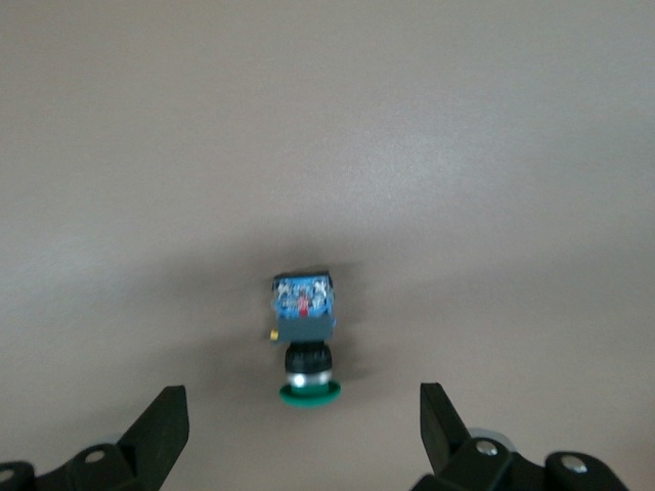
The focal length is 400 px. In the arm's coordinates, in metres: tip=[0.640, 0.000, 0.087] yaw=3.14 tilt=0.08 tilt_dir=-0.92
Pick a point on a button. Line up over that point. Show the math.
Button: at (304, 339)
Spot straight below the gripper: (316, 342)
Error right in the image: about -0.007 m
Error up in the image: about 0.002 m
Image right, in the arm's axes = (cos(yaw), sin(yaw)) = (cos(3.14), sin(3.14)) = (-1.000, 0.002)
Image up, in the arm's axes = (-sin(yaw), cos(yaw)) = (-0.002, -1.000)
Move = error right * image right + error up * image up = -0.007 * (-1.000, 0.002) + 0.002 * (-0.002, -1.000) = (0.007, -0.002) m
Target = tip + move = (0.640, 0.000) + (0.007, -0.002) = (0.647, -0.002) m
Distance to move = sqrt(0.007^2 + (-0.002)^2) = 0.007 m
Lined up already (within 0.02 m)? 0.007 < 0.02, so yes
